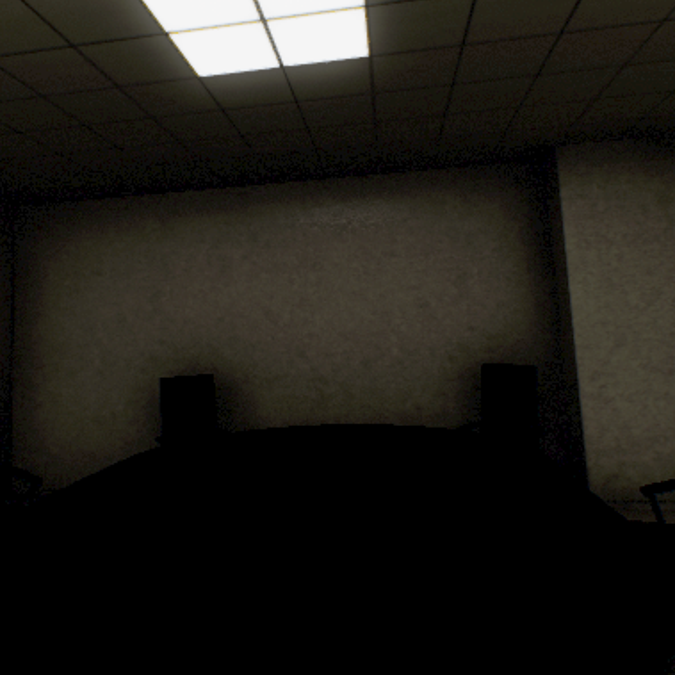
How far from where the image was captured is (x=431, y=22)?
2.74 metres

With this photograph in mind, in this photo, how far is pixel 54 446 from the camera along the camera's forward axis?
5.76 meters

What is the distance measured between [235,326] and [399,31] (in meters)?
3.41

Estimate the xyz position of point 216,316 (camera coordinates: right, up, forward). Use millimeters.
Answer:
(-1217, 229, 5597)

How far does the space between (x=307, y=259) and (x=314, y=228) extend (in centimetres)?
31

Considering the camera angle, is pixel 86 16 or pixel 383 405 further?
pixel 383 405

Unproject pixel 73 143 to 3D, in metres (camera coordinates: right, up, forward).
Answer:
(-2.01, 1.48, 4.04)

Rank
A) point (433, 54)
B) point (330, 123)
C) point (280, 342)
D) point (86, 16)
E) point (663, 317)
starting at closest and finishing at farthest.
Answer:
point (86, 16), point (433, 54), point (330, 123), point (663, 317), point (280, 342)

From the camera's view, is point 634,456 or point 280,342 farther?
point 280,342

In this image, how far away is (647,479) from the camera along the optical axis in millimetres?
4892

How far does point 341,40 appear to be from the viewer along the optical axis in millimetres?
2842

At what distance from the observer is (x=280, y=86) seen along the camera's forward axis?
334cm

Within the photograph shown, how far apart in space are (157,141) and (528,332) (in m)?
3.61

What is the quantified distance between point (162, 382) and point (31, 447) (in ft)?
6.98

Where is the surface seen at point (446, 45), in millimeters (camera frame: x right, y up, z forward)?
(585, 1591, 2990)

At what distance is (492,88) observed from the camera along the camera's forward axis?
3603 mm

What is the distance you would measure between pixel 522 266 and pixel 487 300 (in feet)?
1.47

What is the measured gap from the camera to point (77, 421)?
5735 millimetres

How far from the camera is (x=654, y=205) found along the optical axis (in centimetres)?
485

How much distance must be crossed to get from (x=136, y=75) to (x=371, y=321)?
10.2ft

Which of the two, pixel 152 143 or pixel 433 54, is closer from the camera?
pixel 433 54

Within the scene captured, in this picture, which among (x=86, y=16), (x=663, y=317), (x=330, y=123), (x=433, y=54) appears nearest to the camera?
(x=86, y=16)

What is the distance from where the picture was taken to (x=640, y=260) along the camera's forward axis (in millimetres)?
4867
